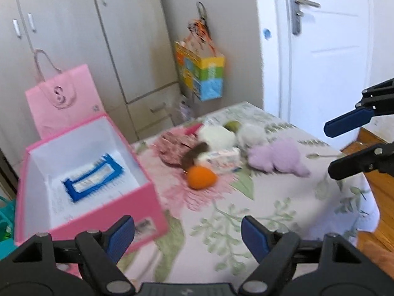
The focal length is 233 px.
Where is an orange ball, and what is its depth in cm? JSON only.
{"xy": [201, 177], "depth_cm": 39.7}
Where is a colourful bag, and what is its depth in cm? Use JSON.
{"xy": [201, 66], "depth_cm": 84.6}
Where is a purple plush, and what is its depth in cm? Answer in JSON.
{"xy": [279, 157], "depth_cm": 39.7}
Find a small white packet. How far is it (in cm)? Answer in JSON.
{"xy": [221, 158], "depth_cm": 41.5}
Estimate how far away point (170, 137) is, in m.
0.480
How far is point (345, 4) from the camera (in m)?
0.712
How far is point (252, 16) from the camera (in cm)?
63.9
